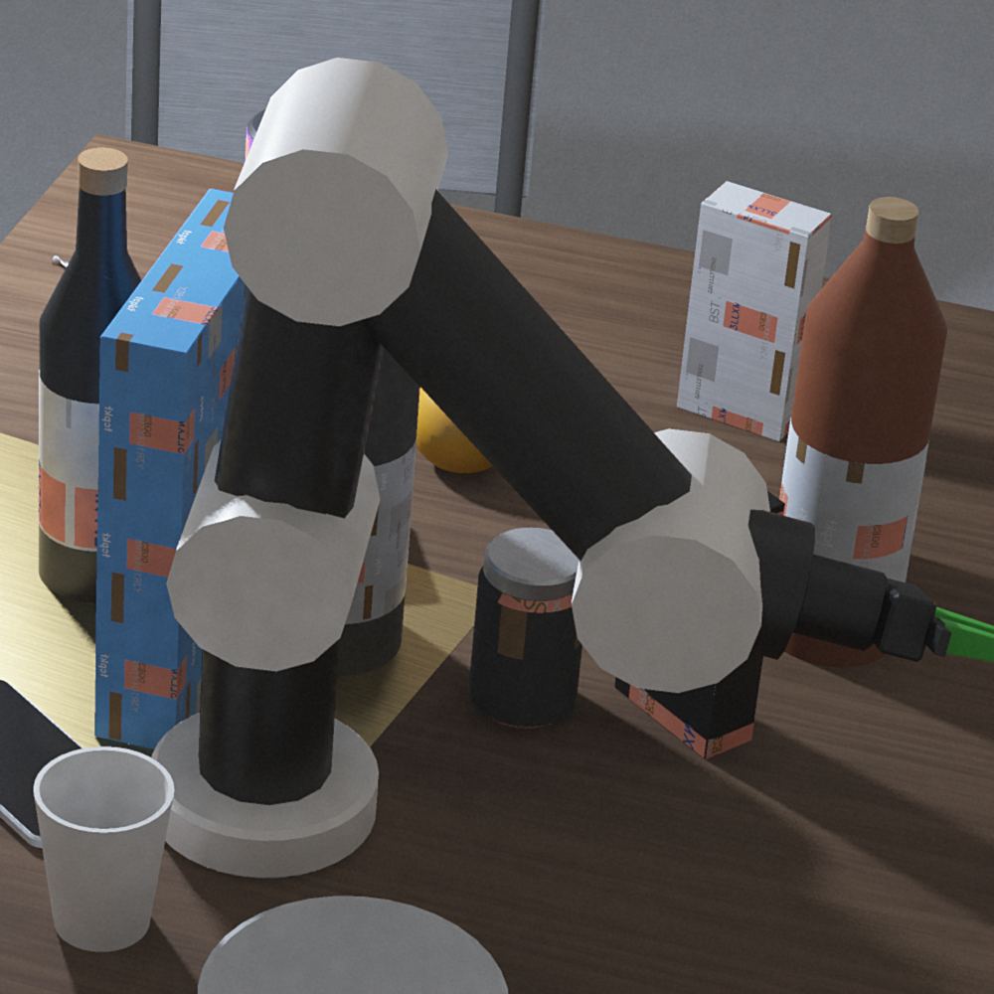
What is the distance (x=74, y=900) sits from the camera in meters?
1.907

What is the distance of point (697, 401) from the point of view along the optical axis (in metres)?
2.468

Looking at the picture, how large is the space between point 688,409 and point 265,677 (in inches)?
24.21

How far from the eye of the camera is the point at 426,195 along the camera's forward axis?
179.8 centimetres

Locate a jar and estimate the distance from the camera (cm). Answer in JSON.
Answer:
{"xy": [525, 630], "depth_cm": 209.1}

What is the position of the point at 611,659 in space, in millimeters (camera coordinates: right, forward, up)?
(63, 1884, -89)

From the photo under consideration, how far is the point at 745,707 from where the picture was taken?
2.123m

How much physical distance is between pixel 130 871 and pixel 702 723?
15.78 inches

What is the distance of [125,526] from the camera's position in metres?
2.009

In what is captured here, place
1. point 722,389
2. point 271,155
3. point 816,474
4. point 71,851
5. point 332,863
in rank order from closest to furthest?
point 271,155 < point 71,851 < point 332,863 < point 816,474 < point 722,389

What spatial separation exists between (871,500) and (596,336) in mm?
454

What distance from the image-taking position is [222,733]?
1.979 m

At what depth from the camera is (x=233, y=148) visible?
11.653 ft

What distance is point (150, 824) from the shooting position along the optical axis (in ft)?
6.175

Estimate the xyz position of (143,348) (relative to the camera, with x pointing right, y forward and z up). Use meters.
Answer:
(-0.200, 1.942, 0.084)

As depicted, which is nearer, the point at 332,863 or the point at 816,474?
the point at 332,863

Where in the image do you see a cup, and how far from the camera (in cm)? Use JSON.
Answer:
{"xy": [102, 843], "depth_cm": 187.5}

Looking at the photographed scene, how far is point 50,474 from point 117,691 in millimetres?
177
